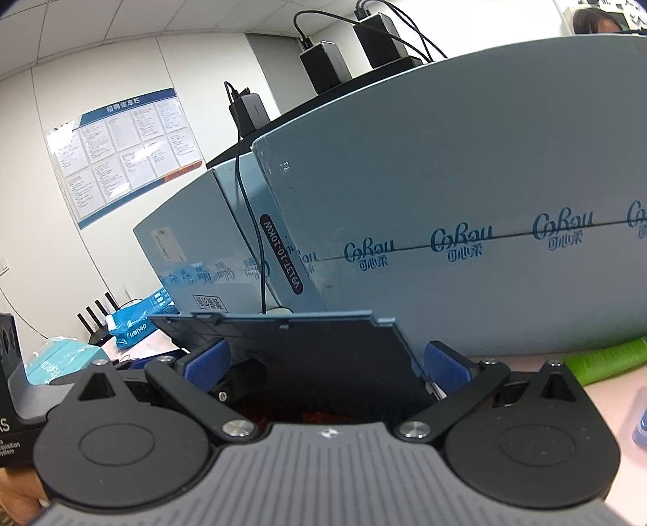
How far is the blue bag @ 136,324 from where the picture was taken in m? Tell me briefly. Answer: 0.726 m from the camera.
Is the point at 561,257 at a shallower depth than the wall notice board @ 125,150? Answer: Yes
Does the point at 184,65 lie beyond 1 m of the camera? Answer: Yes
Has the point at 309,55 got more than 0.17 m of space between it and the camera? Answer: Yes
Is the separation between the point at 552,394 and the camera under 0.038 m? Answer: No
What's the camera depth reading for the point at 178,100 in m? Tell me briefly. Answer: 2.056 m from the camera.
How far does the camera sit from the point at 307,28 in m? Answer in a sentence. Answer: Its depth is about 3.158 m.
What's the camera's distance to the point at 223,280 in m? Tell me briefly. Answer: 0.464 m.
